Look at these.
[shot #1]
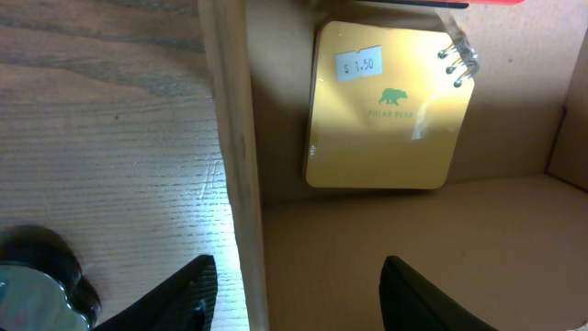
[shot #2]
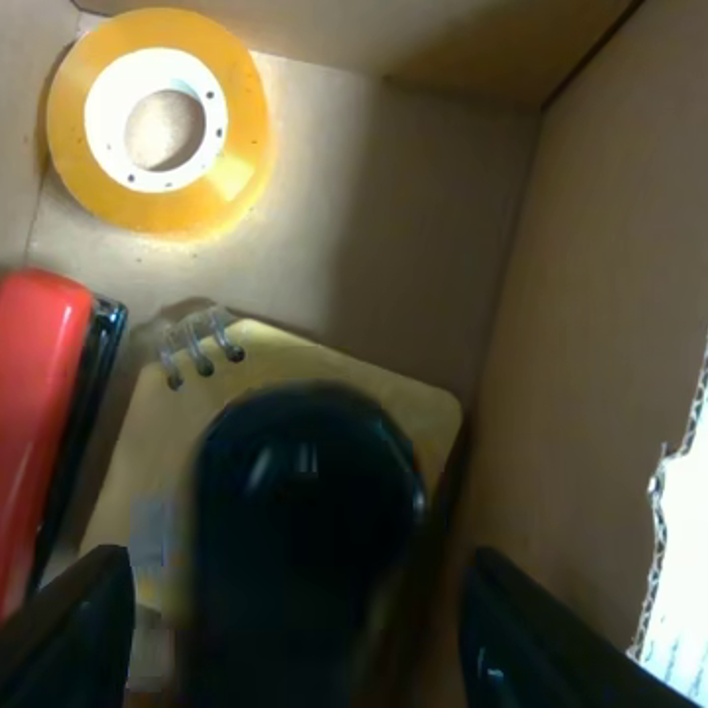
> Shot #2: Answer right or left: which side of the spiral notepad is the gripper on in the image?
right
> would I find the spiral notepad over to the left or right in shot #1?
right
